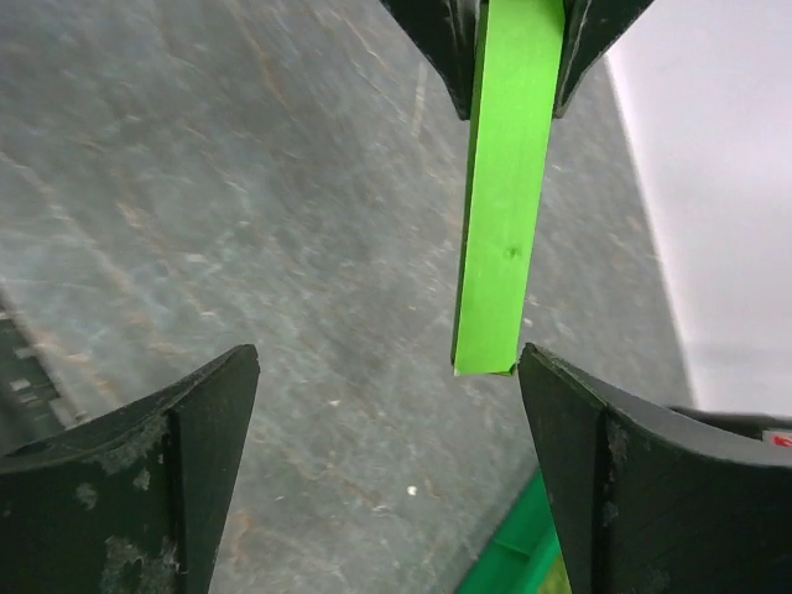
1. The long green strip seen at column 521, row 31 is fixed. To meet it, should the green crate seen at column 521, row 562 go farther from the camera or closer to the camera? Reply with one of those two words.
closer
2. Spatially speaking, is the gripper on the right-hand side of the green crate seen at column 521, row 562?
no
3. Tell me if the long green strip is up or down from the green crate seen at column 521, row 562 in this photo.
up
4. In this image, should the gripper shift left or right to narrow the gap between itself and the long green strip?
right
